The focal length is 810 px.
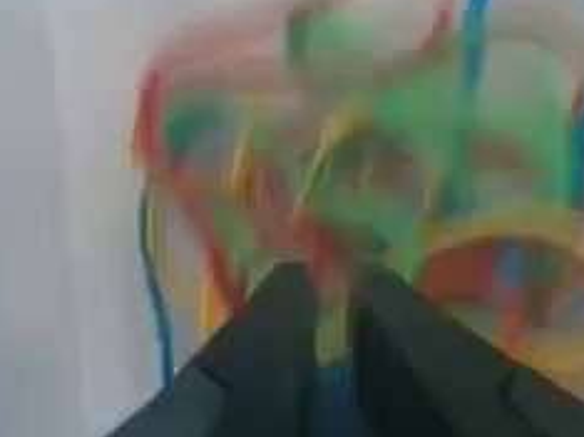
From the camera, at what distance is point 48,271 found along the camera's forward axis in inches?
8.36

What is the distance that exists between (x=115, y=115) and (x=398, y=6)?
7.7 centimetres

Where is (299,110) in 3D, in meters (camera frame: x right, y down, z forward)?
(0.001, -0.025, 0.184)

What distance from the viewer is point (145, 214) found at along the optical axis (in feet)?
0.661

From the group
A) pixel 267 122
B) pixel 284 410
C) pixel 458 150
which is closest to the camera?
pixel 284 410

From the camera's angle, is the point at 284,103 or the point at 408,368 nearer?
the point at 408,368

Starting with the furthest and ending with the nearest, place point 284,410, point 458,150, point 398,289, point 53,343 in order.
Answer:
point 53,343, point 458,150, point 398,289, point 284,410

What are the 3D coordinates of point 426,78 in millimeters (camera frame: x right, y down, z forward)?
(29, -31, 176)

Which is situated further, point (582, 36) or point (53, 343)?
point (53, 343)

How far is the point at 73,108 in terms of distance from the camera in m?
0.212

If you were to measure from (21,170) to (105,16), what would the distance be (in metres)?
0.048

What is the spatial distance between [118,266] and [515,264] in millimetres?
102

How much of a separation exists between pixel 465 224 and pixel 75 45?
11.8cm

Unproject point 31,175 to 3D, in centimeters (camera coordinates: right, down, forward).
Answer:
(-7.1, -1.2, 21.5)

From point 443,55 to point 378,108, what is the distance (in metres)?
0.023

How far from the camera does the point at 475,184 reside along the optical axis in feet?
0.519

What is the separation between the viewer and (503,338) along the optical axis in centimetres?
15.1

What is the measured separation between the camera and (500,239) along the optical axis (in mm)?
152

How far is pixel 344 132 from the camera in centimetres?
17.1

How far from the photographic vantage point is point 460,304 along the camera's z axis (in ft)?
0.505

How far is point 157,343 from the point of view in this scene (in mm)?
202

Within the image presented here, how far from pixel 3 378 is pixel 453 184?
13.2 centimetres

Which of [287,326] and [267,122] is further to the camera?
[267,122]
